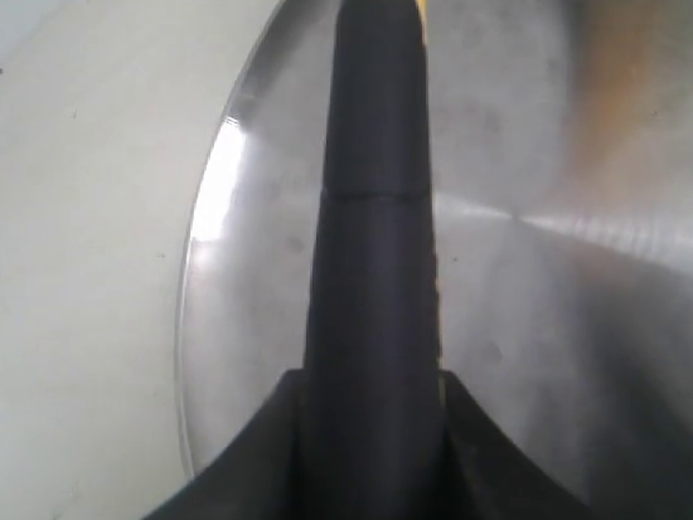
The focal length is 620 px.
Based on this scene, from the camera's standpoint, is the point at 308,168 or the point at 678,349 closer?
the point at 678,349

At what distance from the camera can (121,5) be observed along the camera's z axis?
0.374 metres

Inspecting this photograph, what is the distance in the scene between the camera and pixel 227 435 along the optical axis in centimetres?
20.7

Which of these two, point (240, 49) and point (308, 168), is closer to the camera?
point (308, 168)

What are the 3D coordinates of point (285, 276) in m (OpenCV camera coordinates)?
(-0.020, 0.005, 0.209)

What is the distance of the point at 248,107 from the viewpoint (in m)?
0.235

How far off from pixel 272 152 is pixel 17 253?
24.6 cm

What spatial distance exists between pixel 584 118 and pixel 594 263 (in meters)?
0.036

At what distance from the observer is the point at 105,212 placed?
12.76 inches

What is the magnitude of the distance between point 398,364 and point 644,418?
0.069 meters

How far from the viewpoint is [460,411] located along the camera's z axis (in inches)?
3.57

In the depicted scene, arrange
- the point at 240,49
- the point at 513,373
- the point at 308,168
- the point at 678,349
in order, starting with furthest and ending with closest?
the point at 240,49 → the point at 308,168 → the point at 513,373 → the point at 678,349

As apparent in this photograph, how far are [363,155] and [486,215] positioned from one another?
0.073 meters

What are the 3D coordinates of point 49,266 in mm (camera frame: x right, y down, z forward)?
(-166, 3, 356)

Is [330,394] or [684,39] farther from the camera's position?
[684,39]

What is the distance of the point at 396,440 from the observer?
78mm

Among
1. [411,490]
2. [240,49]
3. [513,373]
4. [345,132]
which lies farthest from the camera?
[240,49]

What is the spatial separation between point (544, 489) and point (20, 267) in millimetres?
383

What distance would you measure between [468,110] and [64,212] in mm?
271

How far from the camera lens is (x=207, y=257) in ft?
0.777

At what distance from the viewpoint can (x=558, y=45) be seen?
155mm

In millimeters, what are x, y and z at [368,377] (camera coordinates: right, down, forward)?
(3, 15, 80)

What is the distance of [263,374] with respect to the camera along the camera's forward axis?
0.673ft
